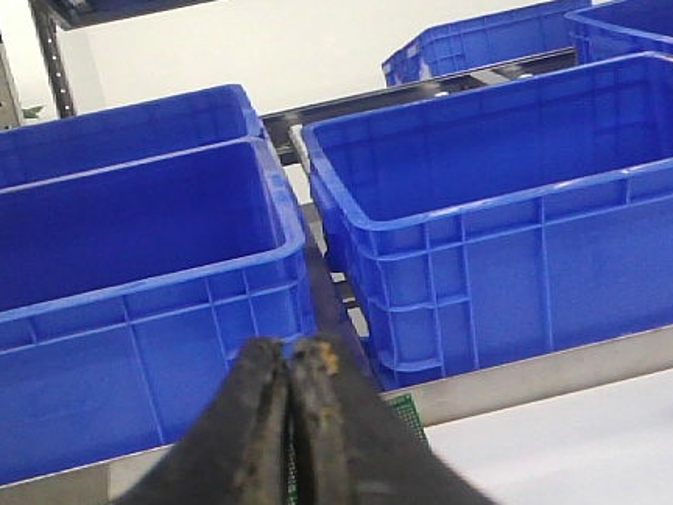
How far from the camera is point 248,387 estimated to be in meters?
0.10

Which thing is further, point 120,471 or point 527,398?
point 527,398

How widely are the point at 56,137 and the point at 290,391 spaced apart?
111.0 centimetres

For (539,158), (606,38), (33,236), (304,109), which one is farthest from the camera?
(304,109)

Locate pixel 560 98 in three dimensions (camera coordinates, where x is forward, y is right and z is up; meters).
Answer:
(0.901, 0.259, 0.179)

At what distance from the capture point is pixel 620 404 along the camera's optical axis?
2.069 ft

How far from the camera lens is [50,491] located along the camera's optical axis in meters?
0.61

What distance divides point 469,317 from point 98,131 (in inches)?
28.41

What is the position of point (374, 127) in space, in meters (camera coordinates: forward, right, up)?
(0.873, 0.044, 0.144)

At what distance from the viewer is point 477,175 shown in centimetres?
91.3

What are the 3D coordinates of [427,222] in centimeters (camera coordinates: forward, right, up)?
(58.6, 6.9, 2.3)

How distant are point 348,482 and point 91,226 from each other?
32.91 inches

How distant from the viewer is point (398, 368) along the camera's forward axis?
0.64 metres

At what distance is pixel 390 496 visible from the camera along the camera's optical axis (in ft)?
0.23

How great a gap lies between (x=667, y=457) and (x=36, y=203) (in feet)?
2.17

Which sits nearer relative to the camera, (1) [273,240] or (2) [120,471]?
(2) [120,471]

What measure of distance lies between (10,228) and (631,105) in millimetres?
733

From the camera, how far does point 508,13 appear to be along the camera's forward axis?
1.89m

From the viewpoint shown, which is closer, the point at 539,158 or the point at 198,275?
the point at 198,275

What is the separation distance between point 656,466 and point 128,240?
584 mm

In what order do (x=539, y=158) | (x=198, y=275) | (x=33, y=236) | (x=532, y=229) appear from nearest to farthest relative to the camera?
1. (x=198, y=275)
2. (x=532, y=229)
3. (x=33, y=236)
4. (x=539, y=158)

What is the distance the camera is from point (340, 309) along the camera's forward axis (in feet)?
2.52

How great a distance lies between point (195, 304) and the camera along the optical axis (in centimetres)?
57.9
